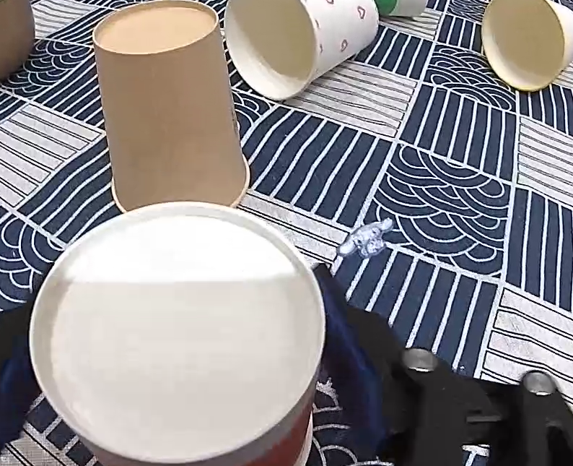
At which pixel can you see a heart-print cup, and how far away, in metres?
(298, 35), 0.236 metres

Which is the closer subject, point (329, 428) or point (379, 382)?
point (379, 382)

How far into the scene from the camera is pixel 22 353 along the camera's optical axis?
7.4 centimetres

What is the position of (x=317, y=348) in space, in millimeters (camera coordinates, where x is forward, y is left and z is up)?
(79, -6, -21)

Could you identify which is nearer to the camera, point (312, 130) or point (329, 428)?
point (329, 428)

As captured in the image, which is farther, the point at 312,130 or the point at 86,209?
the point at 312,130

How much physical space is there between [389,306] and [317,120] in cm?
12.5

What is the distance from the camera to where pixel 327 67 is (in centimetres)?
25.5

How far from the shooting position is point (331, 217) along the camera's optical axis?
0.21 m

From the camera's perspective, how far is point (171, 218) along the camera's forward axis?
0.299 ft

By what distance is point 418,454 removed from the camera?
0.205 ft

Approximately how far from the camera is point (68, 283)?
7.8 cm

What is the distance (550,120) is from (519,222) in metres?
0.12

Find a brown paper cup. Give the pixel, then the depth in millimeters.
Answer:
(167, 106), 158 millimeters

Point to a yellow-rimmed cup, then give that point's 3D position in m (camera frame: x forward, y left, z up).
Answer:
[527,39], at (0.279, -0.192, 0.132)

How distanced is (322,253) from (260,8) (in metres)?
0.15

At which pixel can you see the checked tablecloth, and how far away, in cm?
(545,193), 22.9 cm

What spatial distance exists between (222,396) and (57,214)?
16.8cm

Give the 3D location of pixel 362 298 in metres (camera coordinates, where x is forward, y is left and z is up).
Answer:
(0.184, -0.032, -0.028)

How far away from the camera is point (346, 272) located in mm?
192

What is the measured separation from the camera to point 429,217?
8.39 inches
